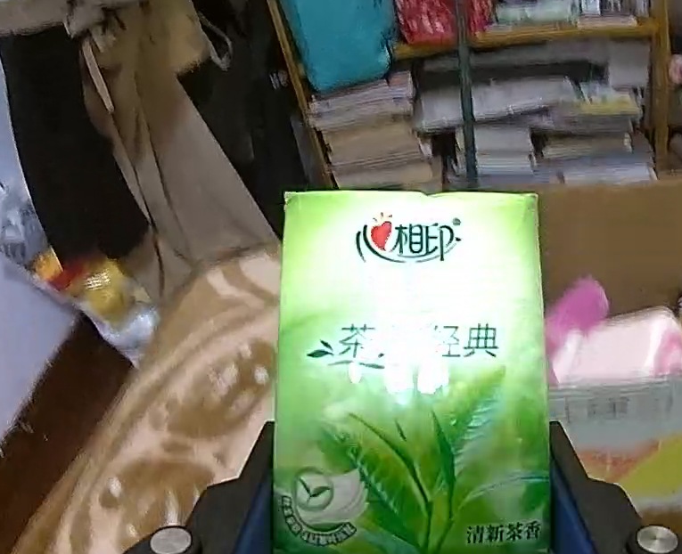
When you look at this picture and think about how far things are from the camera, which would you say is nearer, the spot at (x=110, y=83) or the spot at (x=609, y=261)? Should be the spot at (x=609, y=261).
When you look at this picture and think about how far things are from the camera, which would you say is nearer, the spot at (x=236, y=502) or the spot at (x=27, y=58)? Should be the spot at (x=236, y=502).
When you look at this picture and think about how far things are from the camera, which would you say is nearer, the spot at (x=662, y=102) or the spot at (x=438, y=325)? Should be the spot at (x=438, y=325).
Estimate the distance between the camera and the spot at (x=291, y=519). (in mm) 92 millimeters.
